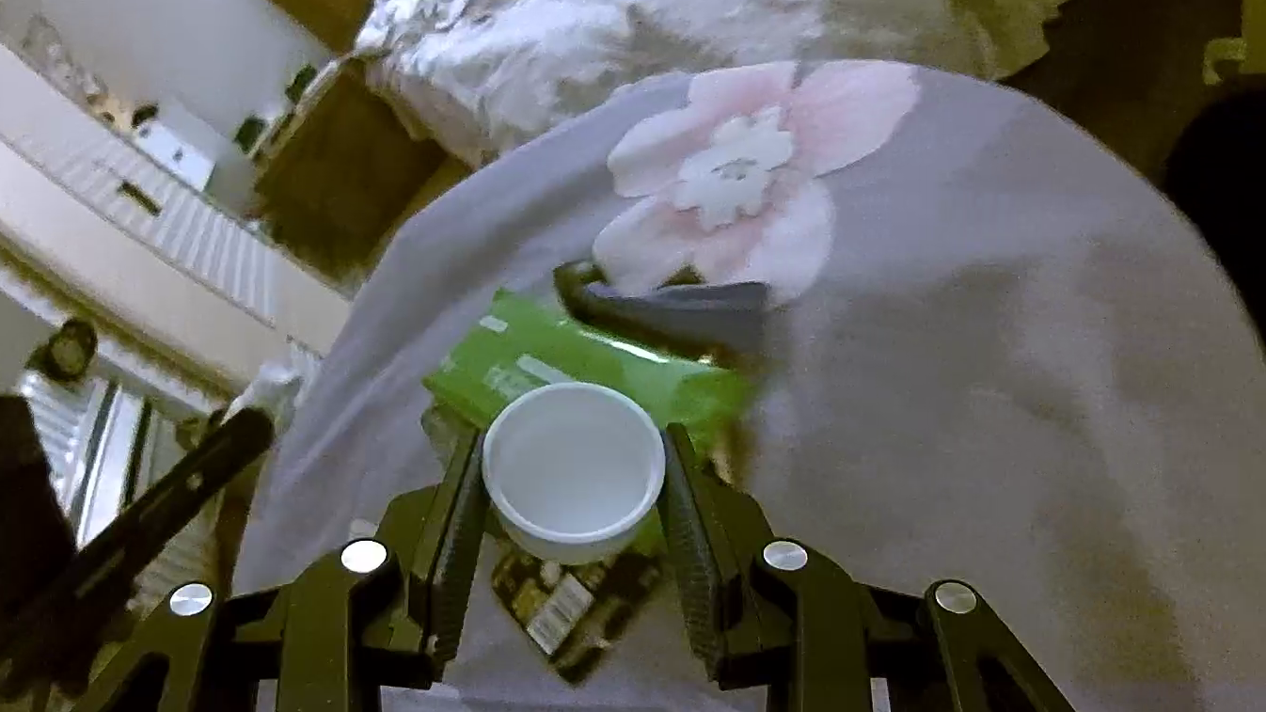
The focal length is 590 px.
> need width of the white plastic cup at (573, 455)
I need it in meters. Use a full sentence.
The white plastic cup at (573, 455) measures 0.037 meters across.
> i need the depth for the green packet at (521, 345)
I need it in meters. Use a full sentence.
The estimated depth of the green packet at (521, 345) from the camera is 0.252 meters.
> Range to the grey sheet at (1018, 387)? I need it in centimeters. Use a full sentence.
Looking through the camera, the grey sheet at (1018, 387) is about 12.4 centimeters away.
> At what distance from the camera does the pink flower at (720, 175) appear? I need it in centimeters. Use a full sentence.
Looking through the camera, the pink flower at (720, 175) is about 25.4 centimeters away.
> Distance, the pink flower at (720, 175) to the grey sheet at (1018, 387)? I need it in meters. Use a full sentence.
Taking depth into account, the pink flower at (720, 175) and the grey sheet at (1018, 387) are 0.163 meters apart.
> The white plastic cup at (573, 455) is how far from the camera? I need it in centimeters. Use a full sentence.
Looking through the camera, the white plastic cup at (573, 455) is about 11.7 centimeters away.
